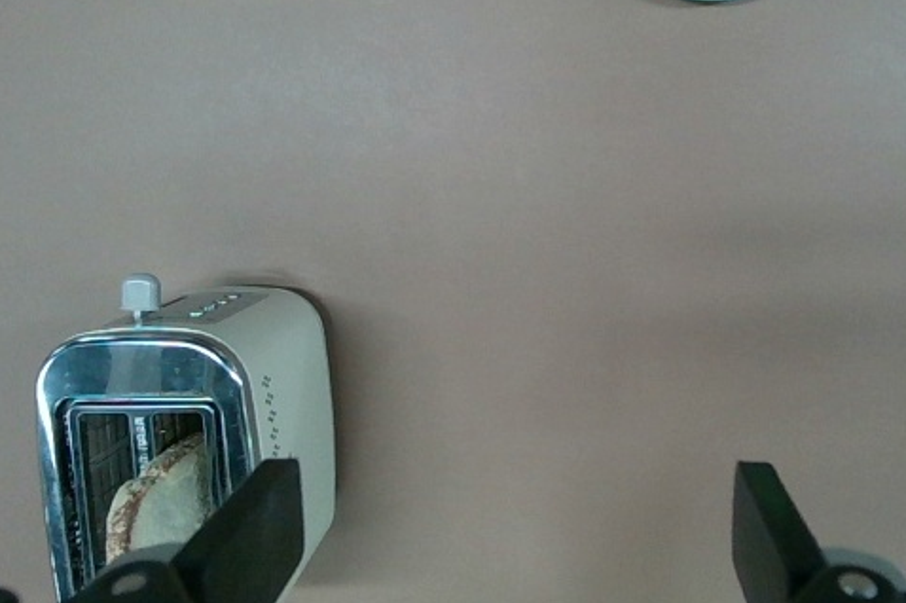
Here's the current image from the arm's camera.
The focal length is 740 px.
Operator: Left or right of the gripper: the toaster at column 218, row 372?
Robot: left
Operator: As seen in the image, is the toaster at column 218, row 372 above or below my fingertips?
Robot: above
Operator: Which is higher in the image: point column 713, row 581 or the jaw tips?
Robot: the jaw tips
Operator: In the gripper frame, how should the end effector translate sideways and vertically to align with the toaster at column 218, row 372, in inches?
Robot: left by 9.0, down by 2.7
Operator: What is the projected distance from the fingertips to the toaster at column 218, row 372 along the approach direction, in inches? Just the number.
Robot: 13.3
